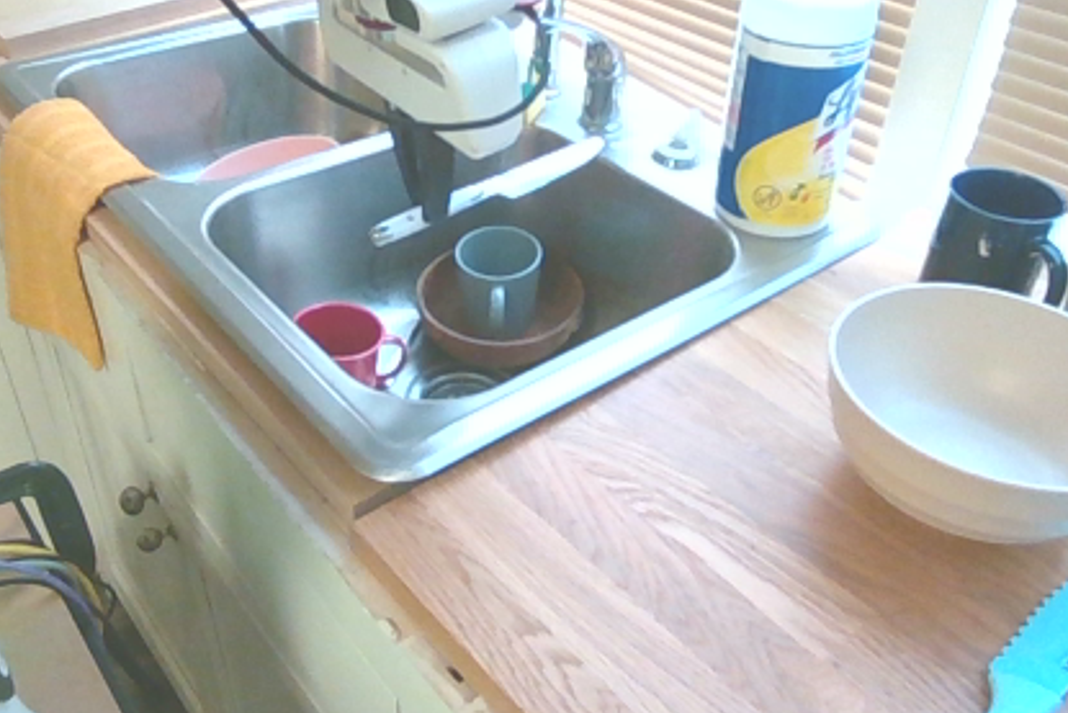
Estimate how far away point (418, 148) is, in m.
0.712
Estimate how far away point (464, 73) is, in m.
0.590
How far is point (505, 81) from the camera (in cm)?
60.6
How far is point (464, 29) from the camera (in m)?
0.585
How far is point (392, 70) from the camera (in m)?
0.674
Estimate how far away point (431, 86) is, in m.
0.635
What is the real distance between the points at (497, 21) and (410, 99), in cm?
9.3
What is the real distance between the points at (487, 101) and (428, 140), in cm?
9.7
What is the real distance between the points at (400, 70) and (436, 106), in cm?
4.3
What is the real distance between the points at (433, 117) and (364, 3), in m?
0.083
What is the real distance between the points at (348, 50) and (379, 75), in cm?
4.3
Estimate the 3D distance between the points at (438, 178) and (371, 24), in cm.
12.9
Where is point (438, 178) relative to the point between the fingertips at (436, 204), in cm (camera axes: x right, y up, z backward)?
0.2, 1.5, 3.2
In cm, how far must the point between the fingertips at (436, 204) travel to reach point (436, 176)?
3.9
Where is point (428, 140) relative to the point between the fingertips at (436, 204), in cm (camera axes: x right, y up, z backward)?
-0.4, 3.7, 6.4
